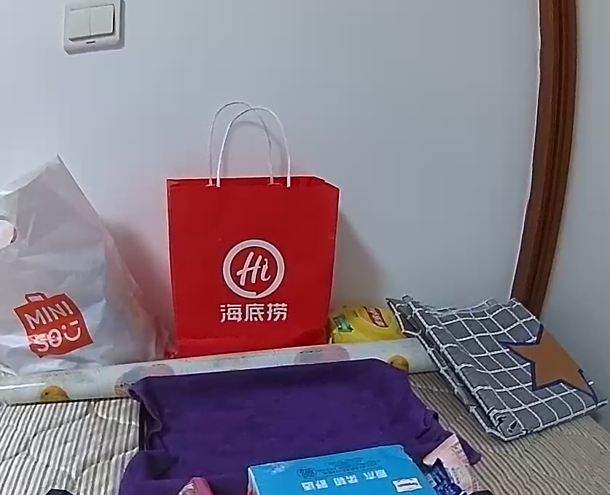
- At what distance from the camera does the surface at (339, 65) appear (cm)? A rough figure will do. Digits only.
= 67
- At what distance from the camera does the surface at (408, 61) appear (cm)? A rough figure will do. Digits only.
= 70
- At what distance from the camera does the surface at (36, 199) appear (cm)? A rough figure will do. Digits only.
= 45
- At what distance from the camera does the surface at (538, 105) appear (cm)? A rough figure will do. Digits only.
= 78
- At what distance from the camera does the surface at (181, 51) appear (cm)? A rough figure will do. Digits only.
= 61
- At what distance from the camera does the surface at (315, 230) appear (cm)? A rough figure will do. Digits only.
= 62
